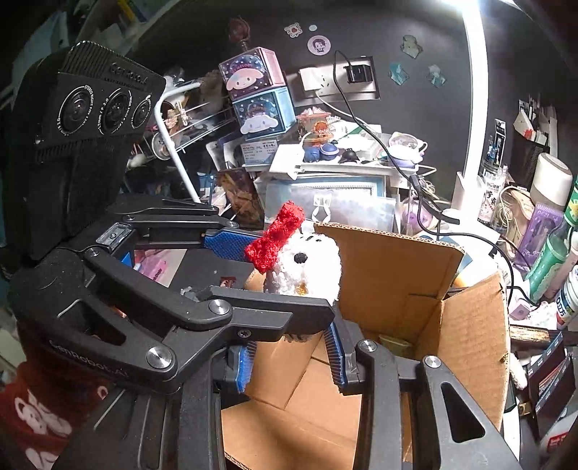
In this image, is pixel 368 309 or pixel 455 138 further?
pixel 455 138

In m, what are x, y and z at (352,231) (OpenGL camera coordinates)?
(0.052, 0.012, -0.174)

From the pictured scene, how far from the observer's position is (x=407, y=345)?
9.13 inches

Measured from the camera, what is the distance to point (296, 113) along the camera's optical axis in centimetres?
46.3

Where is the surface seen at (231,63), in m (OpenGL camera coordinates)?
(-0.105, 0.335, -0.295)

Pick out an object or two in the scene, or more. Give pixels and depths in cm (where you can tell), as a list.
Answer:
- white wire rack [173, 145]
- cardboard box [397, 275]: 18.6 cm
- plush toy [311, 260]: 10.0 cm

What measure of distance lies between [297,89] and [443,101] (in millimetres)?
328

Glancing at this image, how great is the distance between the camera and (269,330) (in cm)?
7.6

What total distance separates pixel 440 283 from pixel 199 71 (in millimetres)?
681

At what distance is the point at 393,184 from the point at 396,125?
6.95 inches

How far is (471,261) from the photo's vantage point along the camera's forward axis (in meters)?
0.231

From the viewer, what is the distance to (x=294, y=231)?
0.108 m

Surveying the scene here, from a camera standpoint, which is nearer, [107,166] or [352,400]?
[107,166]

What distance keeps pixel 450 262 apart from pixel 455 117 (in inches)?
14.92

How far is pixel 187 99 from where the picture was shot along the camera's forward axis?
36.1cm

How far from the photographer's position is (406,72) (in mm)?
292

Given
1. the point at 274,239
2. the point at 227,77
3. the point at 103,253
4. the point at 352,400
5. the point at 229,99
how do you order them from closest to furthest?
the point at 103,253, the point at 274,239, the point at 352,400, the point at 227,77, the point at 229,99

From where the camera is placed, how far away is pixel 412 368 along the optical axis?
0.064 meters
